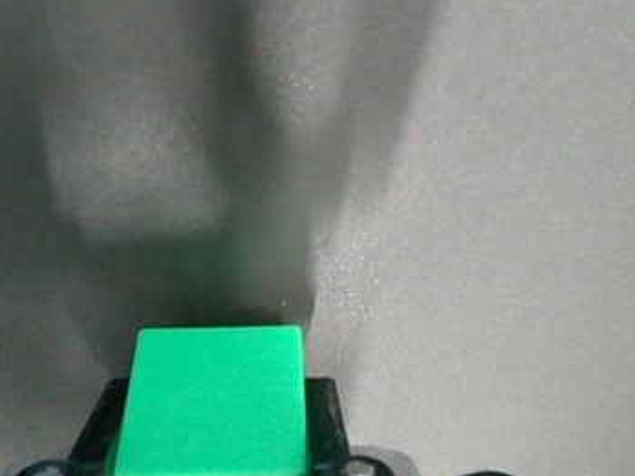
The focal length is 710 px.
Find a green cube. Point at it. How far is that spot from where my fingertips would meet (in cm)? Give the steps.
Where the fingertips would meet: at (222, 450), depth ≈ 16.4 cm
Green cube: at (211, 462), depth ≈ 12.3 cm
Ahead = object depth - fingertip depth = 12.3 - 16.4 = -4.1 cm
Right of the fingertips ≈ 0.1 cm
Down from the fingertips ≈ -1.3 cm
Total distance = √(ahead² + right² + down²) = √((-4.1)² + 0.1² + (-1.3)²) = 4.3 cm
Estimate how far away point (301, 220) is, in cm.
14.6
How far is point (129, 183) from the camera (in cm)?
13.8
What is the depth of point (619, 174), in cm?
14.6
